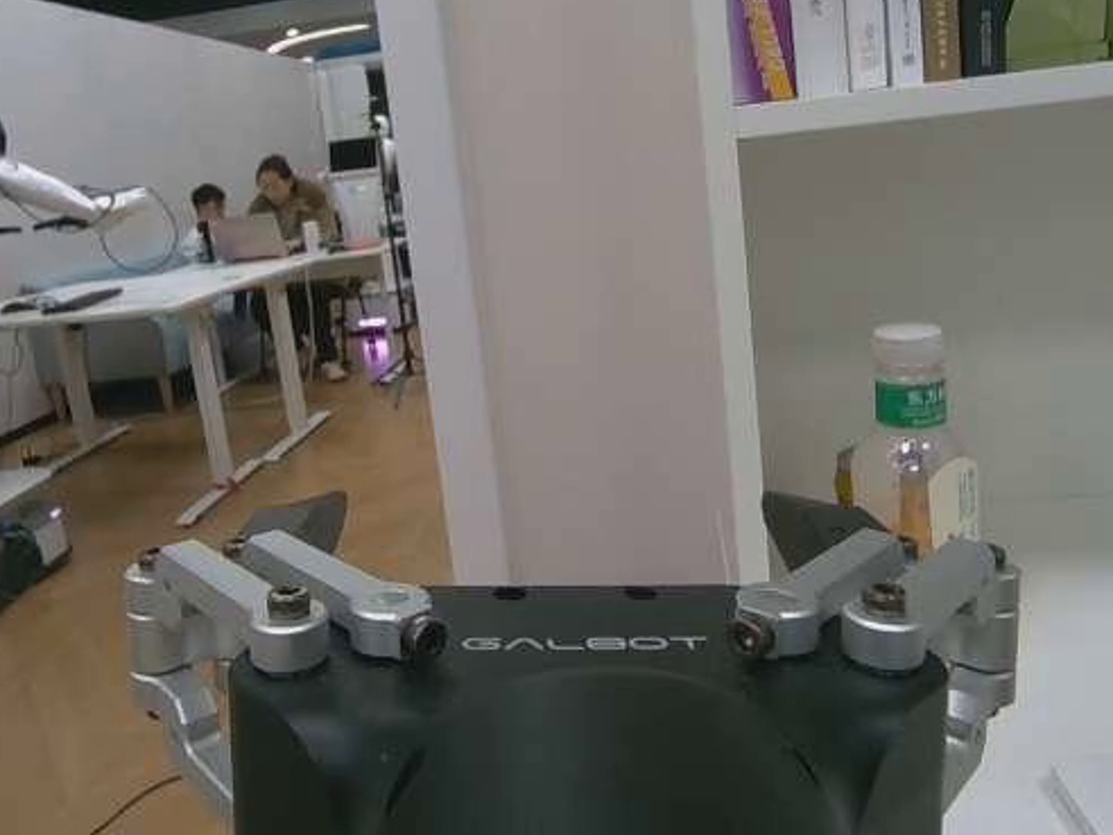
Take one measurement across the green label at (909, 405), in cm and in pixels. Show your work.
True size ≈ 4.0 cm
Opposite edges: (876, 405), (946, 405)
Size in the image = 946 - 876 = 70 px
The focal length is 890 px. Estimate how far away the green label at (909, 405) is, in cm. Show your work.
Distance from the camera = focal length · true size / size in the image = 890 · 4.0 / 70 = 50.9 cm
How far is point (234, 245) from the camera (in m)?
4.354
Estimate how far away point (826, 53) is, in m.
0.532
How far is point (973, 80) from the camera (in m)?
0.468
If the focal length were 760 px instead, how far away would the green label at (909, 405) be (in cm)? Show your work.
Distance from the camera = focal length · true size / size in the image = 760 · 4.0 / 70 = 43.4 cm
